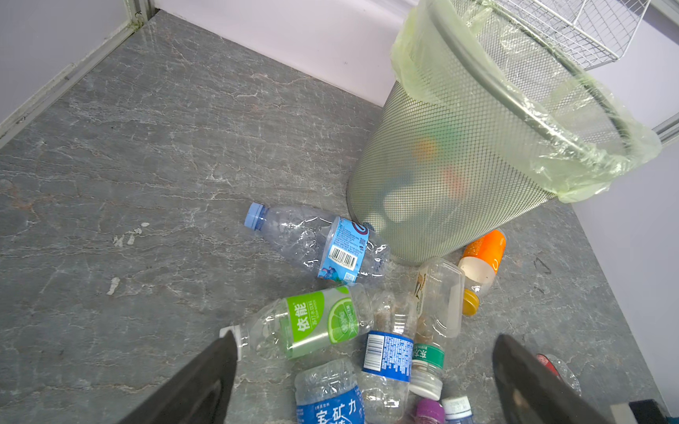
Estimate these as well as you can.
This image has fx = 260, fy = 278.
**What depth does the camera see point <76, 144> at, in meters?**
Roughly 0.355 meters from the viewpoint.

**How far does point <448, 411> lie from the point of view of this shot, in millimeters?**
Looks like 315 millimeters.

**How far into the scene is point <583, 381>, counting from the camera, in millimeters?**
I'd estimate 444 millimeters.

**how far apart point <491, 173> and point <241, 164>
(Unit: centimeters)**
Roughly 34.5 centimeters.

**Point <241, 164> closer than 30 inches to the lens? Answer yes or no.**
Yes.

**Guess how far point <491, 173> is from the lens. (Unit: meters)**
I'd estimate 0.242 meters.

